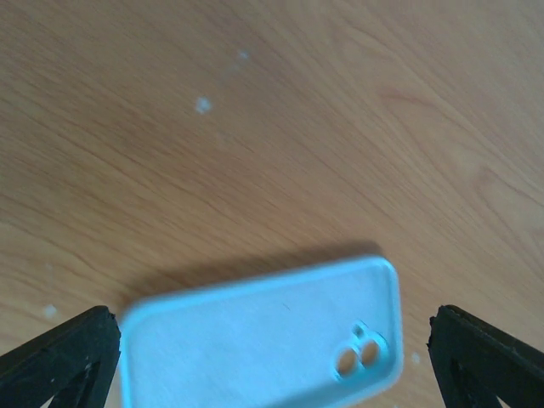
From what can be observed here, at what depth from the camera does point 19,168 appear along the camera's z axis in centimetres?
12.5

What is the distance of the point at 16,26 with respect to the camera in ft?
0.411

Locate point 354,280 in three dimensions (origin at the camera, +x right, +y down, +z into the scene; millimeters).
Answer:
(50, 45, 195)

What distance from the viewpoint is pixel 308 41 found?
0.183m

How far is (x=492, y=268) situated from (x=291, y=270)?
0.598 ft

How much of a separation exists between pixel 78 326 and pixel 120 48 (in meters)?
0.117

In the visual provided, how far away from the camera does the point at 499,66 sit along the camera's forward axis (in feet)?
0.860

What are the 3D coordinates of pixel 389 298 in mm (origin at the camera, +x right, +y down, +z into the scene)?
(75, 58, 206)

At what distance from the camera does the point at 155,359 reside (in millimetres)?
144

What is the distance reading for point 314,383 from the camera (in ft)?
0.597

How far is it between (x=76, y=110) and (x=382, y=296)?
0.190 m

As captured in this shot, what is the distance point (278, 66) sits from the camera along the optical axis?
0.573ft

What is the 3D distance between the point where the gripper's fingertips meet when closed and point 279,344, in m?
0.088

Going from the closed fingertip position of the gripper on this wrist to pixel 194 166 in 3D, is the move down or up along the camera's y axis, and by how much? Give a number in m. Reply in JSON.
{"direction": "up", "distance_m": 0.053}

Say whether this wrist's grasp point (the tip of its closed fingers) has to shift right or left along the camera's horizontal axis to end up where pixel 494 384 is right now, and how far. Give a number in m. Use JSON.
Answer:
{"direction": "right", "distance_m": 0.045}

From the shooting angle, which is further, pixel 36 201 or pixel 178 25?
pixel 178 25

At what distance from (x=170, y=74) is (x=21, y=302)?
11.1 cm

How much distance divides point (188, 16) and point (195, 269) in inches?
4.66

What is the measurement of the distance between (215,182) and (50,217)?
69mm

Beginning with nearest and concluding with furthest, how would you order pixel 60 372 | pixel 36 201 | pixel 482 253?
pixel 60 372 < pixel 36 201 < pixel 482 253

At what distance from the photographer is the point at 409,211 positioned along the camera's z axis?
0.712 feet

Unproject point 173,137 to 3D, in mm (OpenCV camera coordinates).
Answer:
(-43, -31, 151)

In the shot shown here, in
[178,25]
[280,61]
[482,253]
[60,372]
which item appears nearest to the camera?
[60,372]

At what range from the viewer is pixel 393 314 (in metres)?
0.204

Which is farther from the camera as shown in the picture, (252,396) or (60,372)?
(252,396)

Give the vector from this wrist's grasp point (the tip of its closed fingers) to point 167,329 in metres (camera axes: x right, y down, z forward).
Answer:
(-0.046, 0.020, 0.052)

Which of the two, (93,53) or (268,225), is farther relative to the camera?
(268,225)
